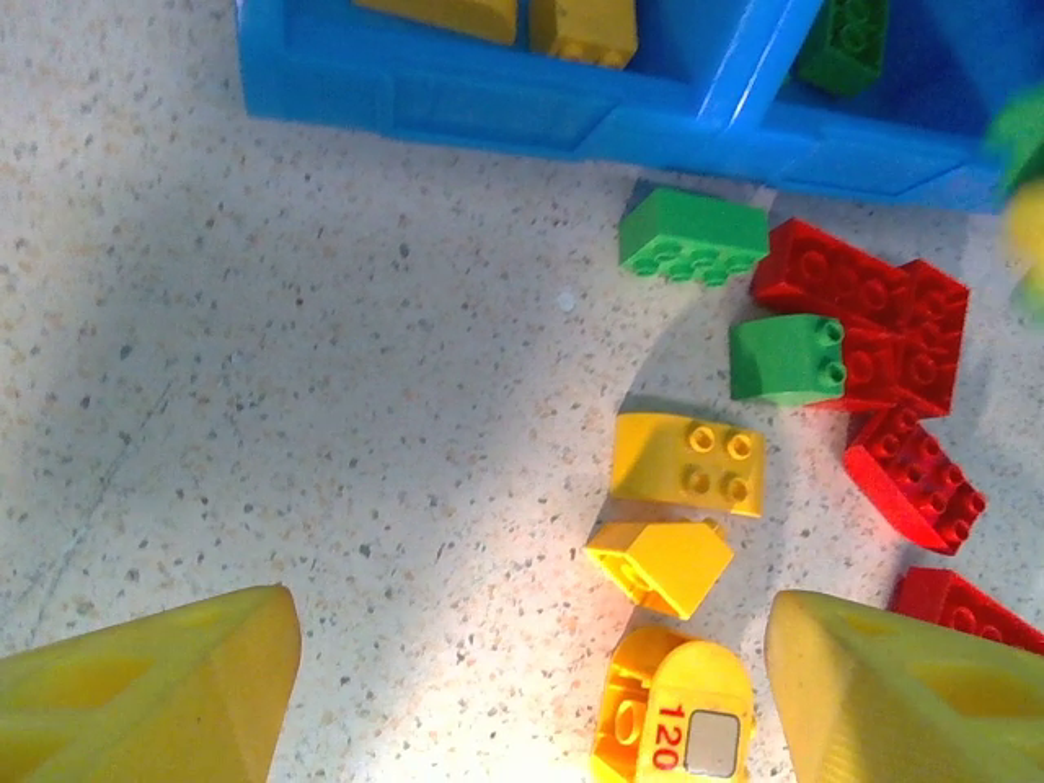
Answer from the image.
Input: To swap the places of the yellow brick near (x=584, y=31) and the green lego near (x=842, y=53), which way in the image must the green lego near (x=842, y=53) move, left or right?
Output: left
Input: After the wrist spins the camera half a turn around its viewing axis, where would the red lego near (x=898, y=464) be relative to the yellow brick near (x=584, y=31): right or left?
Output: left
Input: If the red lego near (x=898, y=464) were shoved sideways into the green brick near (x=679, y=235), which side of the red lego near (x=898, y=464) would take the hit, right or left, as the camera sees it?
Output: left
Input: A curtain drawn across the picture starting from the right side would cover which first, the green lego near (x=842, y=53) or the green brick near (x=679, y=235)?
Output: the green lego
